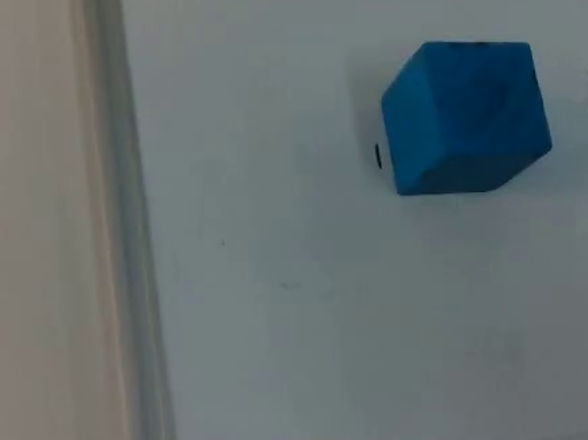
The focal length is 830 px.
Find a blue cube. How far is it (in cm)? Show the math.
Location: (468, 117)
Edge pixels: (386, 129), (542, 101)
Size in the image = √((542 − 386)² + (129 − 101)²) = 158 px
Actual size ≈ 6.7 cm
Depth = focal length × actual size / size in the image = 830 × 6.7 / 158 = 35.2 cm
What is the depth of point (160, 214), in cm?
33.7
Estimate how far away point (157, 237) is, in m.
0.334
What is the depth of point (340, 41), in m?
0.387
